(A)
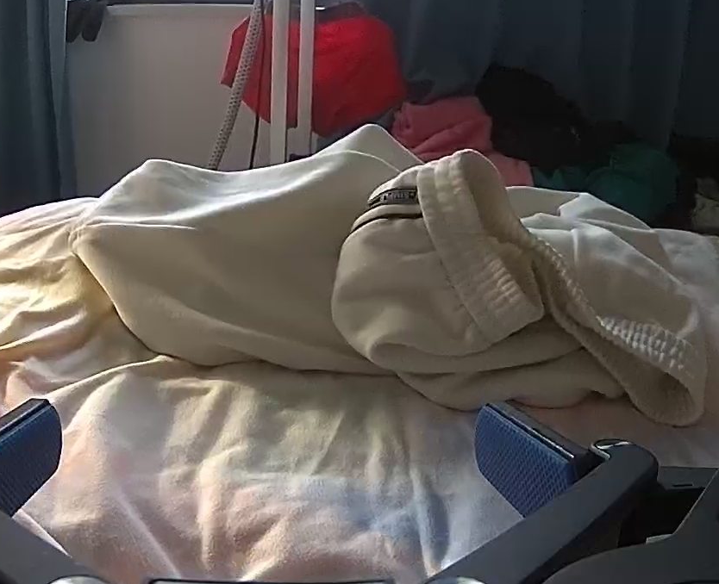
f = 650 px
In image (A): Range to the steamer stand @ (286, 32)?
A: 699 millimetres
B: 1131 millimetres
B
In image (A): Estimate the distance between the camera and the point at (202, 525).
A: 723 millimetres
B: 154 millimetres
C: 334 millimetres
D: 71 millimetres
C
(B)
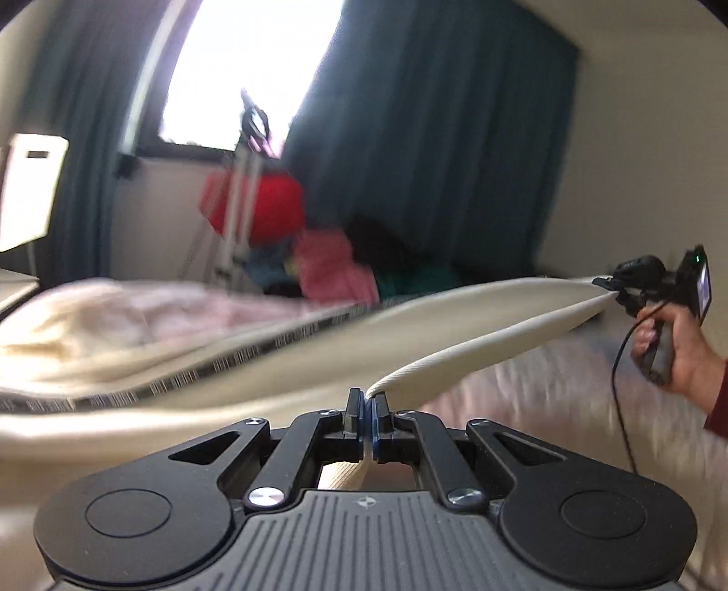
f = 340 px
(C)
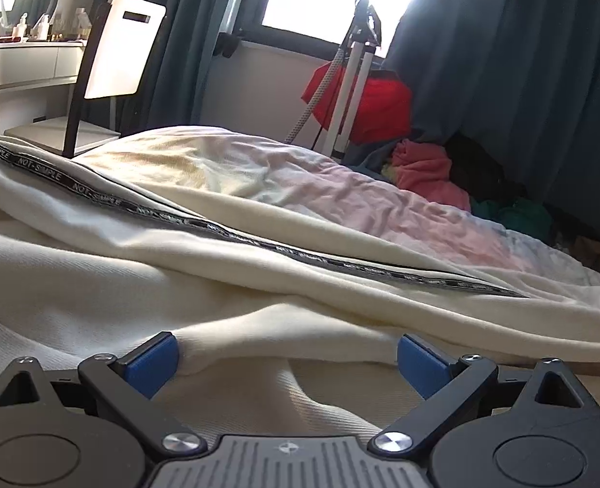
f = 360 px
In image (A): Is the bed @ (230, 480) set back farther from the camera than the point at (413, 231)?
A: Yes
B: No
B
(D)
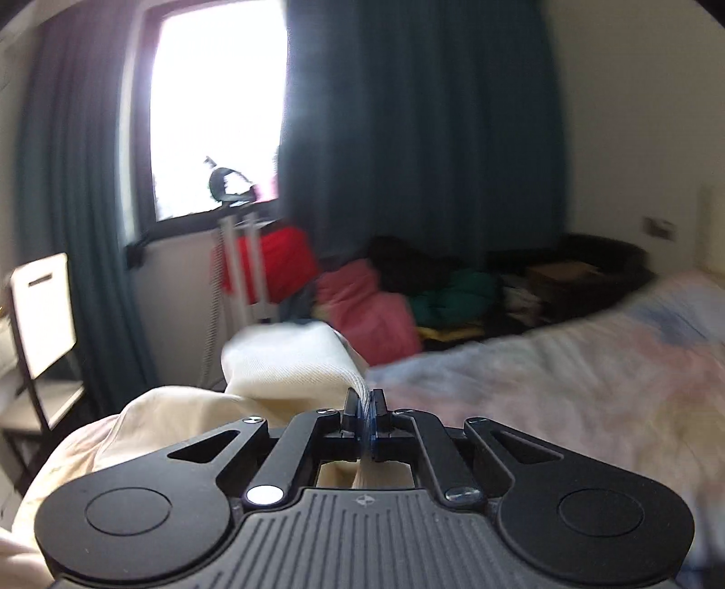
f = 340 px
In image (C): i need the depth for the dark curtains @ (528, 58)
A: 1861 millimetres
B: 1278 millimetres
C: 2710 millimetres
B
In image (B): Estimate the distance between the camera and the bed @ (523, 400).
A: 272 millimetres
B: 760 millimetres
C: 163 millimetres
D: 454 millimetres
D
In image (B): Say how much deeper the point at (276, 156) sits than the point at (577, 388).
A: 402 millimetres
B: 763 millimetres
B
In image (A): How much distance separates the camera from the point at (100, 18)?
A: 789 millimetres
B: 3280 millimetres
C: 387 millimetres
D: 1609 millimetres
D
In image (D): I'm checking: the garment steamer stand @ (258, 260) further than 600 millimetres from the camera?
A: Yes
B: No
A
